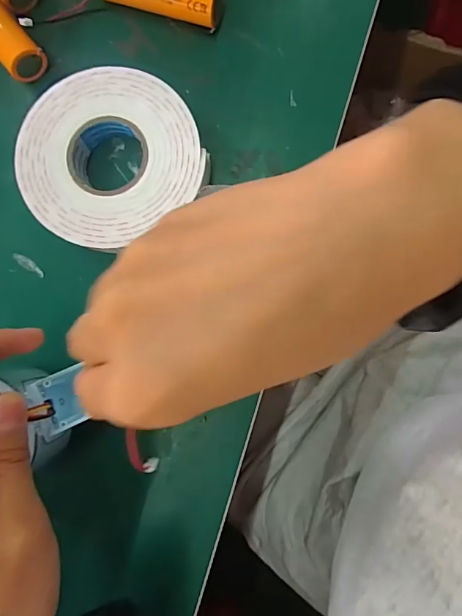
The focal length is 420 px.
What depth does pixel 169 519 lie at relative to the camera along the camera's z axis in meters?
0.243

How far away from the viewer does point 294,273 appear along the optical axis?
0.323 feet

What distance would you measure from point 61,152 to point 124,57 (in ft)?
0.233

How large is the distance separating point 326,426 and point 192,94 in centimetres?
28.4

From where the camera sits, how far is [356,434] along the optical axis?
0.326 metres

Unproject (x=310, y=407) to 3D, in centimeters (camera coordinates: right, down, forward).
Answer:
(7.4, 8.9, 38.5)

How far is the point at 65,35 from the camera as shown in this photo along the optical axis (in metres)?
0.247

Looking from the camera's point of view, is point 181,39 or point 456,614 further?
point 181,39

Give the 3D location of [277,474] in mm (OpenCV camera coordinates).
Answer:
(44, 147, 389)

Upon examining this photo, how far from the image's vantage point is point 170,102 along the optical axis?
8.67 inches

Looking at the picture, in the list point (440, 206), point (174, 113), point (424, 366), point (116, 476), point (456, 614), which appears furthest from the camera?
point (424, 366)

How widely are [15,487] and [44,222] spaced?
12.7 cm

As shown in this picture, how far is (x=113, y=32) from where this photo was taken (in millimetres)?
244

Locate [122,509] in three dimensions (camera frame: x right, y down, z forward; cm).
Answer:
(-5.8, 10.8, 24.4)

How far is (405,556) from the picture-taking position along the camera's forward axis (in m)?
0.182

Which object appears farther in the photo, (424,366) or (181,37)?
(424,366)

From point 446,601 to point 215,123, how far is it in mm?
251

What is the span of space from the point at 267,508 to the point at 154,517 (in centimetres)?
17.5

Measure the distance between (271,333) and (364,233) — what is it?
3.3 centimetres

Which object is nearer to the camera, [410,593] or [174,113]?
[410,593]

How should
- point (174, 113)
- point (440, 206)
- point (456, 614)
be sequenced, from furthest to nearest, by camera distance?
1. point (174, 113)
2. point (456, 614)
3. point (440, 206)

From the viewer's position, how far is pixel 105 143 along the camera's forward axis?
244 millimetres

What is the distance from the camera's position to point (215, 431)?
0.238 metres
